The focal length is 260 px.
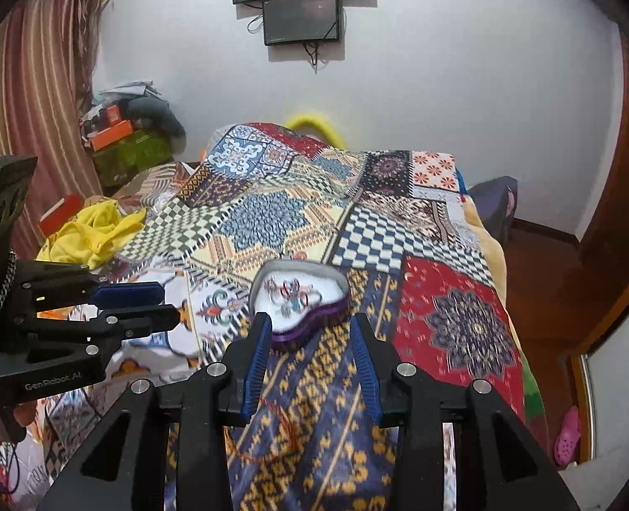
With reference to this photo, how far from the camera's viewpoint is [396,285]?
0.279 metres

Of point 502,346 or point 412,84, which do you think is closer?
point 502,346

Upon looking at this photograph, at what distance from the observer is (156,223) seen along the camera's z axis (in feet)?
1.530

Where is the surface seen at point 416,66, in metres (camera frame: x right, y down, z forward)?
(0.517, -0.944, 0.965)

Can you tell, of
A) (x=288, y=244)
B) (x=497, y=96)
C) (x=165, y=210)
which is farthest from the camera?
(x=497, y=96)

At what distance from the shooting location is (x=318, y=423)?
166mm

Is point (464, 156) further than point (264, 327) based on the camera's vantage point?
Yes

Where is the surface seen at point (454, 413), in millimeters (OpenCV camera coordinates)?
(45, 50, 62)

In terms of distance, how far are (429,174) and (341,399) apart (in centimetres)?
61.7

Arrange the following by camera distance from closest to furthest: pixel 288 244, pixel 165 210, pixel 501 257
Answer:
pixel 288 244 → pixel 501 257 → pixel 165 210

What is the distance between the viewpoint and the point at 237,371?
0.258 feet

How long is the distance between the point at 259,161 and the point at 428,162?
17.90 inches

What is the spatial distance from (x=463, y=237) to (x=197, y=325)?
1.463ft

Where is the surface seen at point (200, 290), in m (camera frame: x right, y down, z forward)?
(-0.132, 0.040, 0.279)

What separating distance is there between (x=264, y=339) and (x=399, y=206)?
0.530 metres

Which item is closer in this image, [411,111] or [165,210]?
[165,210]

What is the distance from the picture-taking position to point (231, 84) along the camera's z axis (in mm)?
1228

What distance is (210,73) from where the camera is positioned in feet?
3.902

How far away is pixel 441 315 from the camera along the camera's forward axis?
24.3 centimetres

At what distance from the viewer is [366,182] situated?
0.654m

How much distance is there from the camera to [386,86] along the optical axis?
1084 millimetres

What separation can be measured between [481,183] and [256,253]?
1384mm

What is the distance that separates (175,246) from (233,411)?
0.308 meters
